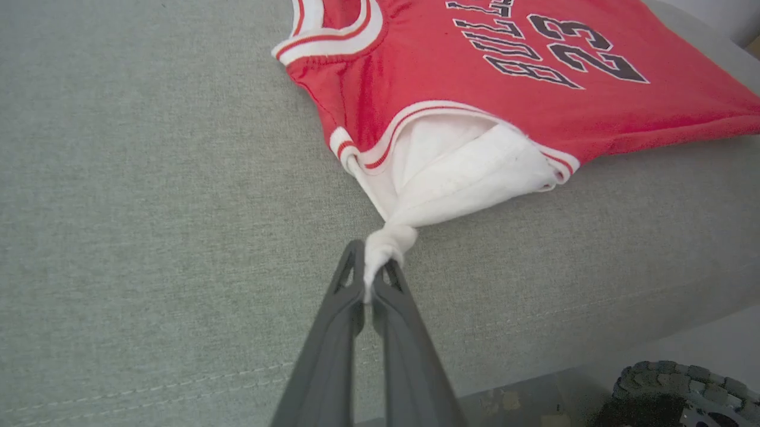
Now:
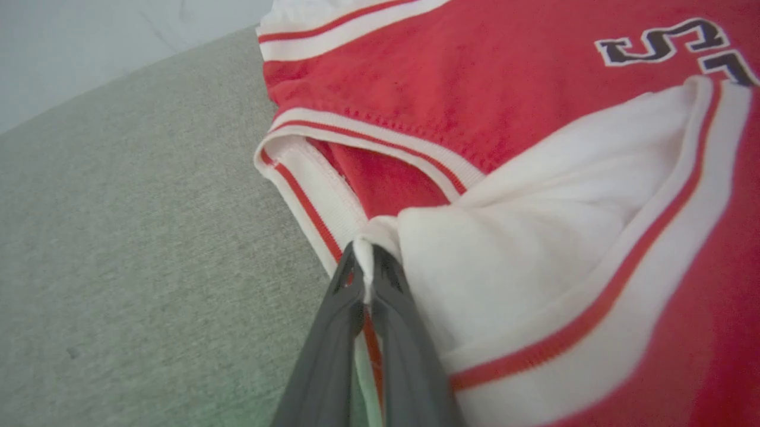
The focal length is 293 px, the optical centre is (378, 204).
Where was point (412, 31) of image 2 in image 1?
out of view
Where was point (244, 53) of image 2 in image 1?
out of view
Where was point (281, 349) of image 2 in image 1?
[262, 31]
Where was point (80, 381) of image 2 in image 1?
[162, 26]
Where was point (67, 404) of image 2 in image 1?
[154, 30]
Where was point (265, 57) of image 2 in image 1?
out of view
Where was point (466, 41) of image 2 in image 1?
out of view
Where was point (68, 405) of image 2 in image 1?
[154, 30]
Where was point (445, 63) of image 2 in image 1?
out of view
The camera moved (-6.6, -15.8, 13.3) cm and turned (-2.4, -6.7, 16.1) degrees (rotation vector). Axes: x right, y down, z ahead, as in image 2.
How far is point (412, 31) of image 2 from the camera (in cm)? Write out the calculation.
Same point in image 1: out of view, so can't triangulate
Depth by eye ≈ 15.6 cm
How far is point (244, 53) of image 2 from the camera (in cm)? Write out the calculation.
Same point in image 1: out of view, so can't triangulate
Depth by eye ≈ 20.1 cm
